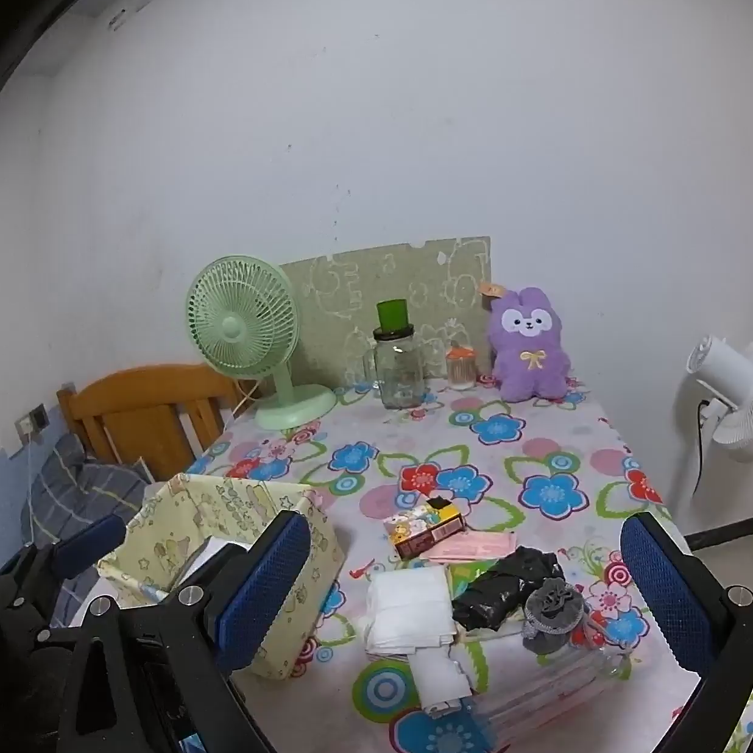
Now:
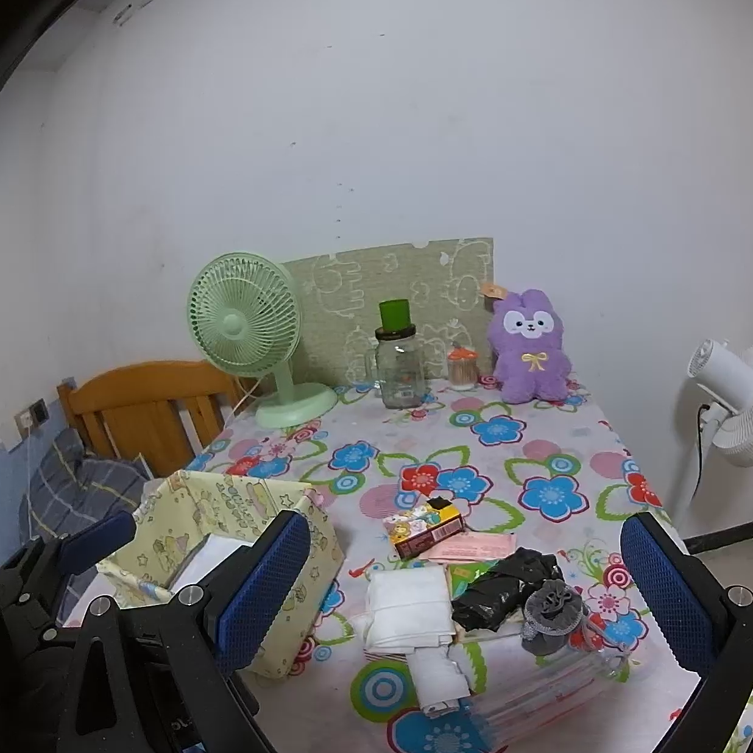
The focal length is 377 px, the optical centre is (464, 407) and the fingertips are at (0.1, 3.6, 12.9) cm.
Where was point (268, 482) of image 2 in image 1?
[268, 484]
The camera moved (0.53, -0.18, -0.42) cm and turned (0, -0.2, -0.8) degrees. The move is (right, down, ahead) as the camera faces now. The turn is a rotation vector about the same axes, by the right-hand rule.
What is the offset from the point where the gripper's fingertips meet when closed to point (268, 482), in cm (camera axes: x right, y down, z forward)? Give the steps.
Match in image 1: (268, 484)
Lens distortion: too large to triangulate
Depth ≈ 31.0 cm
Right of the camera ≈ -18.1 cm
Down from the camera ≈ 6.9 cm
From the fingertips = (right, down, depth) - fingertips = (-18.1, 6.9, 31.0) - (0.1, 3.6, 12.9) = (-18.2, 3.3, 18.1) cm
Would the fingertips close on that exact spot? no
